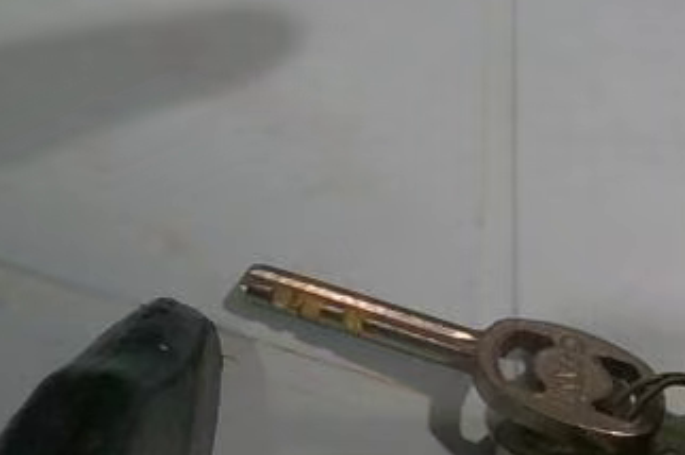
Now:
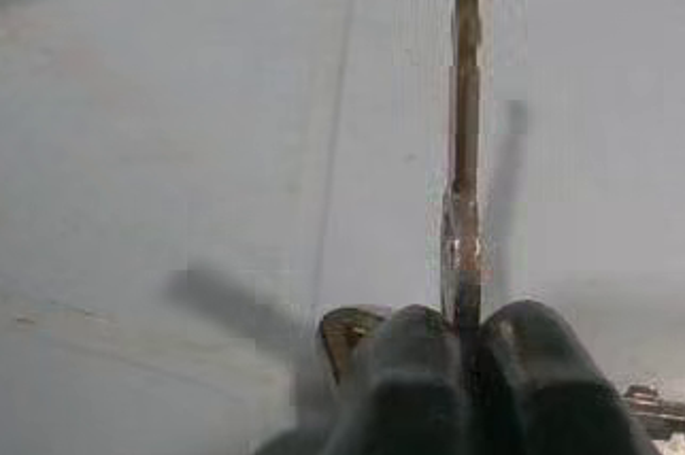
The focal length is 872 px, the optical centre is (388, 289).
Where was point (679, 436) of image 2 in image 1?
out of view
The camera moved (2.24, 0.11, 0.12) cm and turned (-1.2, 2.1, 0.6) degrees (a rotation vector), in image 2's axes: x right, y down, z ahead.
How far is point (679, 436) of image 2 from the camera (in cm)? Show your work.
In image 1: out of view, so can't triangulate
Depth by eye ~ 12.3 cm
